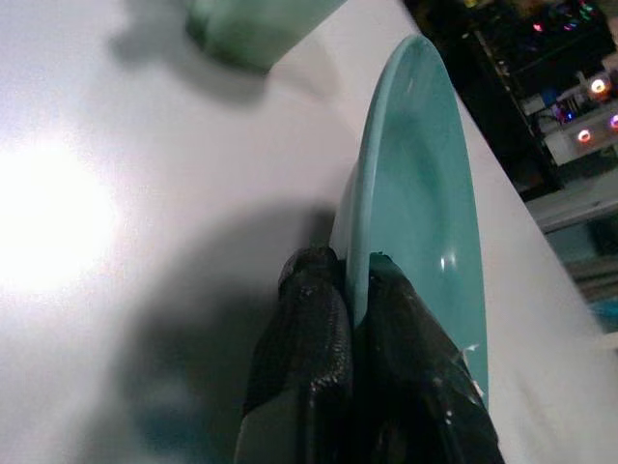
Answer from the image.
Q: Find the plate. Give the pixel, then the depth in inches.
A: [425, 194], 8.5 inches
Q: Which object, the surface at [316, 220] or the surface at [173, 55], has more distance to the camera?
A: The surface at [316, 220].
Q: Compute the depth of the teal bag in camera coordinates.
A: I don't see any teal bag in this image.
